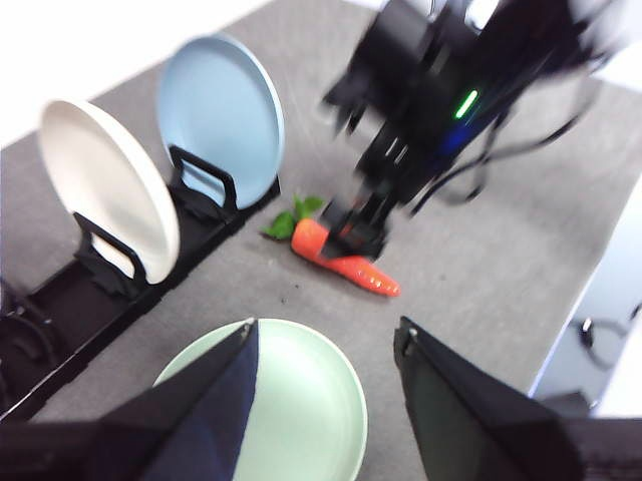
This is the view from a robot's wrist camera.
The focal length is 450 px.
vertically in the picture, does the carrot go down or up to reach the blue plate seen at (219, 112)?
Up.
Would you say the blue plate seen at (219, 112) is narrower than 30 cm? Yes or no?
Yes.
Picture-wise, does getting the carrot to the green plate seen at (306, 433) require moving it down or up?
Down.
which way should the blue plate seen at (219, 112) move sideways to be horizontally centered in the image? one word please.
Right.
